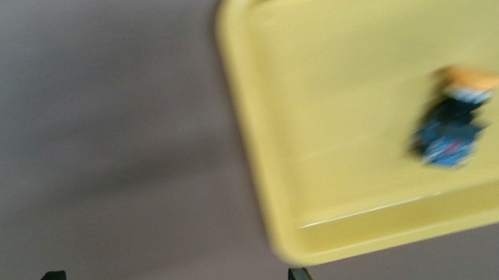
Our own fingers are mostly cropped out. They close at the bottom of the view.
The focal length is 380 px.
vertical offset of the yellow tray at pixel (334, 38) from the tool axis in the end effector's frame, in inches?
4.9 in up
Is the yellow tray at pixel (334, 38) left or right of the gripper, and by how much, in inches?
4.6 in to the right
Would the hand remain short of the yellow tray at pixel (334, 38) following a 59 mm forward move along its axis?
Yes
